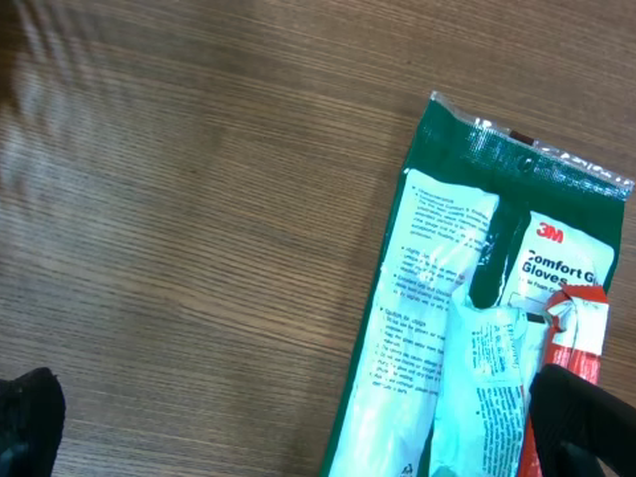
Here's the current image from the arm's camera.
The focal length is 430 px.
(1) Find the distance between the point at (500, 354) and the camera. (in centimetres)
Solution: 19.7 centimetres
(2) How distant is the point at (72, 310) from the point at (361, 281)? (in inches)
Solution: 5.8 inches
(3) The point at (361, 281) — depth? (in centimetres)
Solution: 23.6 centimetres
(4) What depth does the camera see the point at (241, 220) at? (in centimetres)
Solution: 22.9 centimetres
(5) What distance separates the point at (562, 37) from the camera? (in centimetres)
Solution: 28.2 centimetres
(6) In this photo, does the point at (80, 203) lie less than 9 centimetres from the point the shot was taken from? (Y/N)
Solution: N
